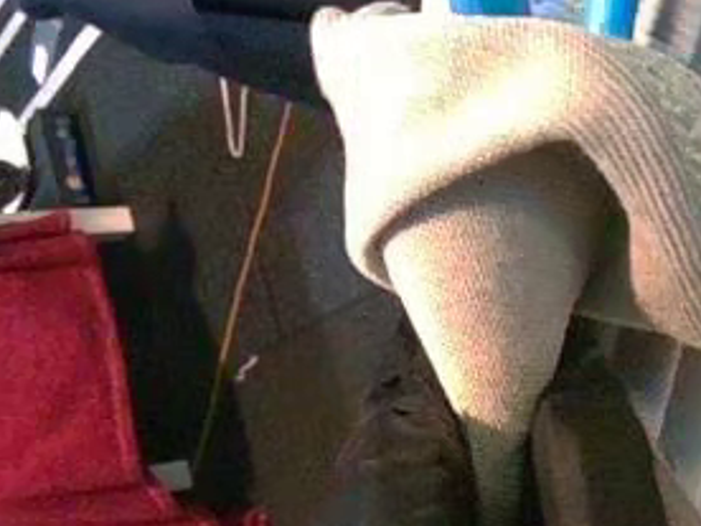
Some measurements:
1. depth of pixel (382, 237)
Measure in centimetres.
8.1 centimetres.
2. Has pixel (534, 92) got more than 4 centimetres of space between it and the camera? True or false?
True.
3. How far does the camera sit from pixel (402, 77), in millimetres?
77 millimetres.
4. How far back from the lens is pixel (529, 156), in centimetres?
7.5 centimetres.
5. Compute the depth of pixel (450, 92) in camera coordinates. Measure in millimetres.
75 millimetres.
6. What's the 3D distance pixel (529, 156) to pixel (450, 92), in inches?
0.3 inches.
